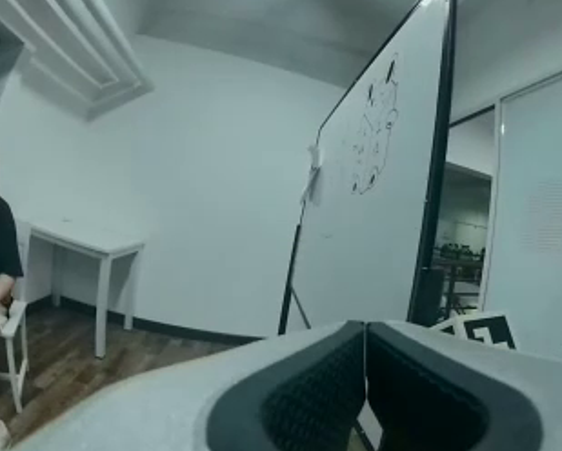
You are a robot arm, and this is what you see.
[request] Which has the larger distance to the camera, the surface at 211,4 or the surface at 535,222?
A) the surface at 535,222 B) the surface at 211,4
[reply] B
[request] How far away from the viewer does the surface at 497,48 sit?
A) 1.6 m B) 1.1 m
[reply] A
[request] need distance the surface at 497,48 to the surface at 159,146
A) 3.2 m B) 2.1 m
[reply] A
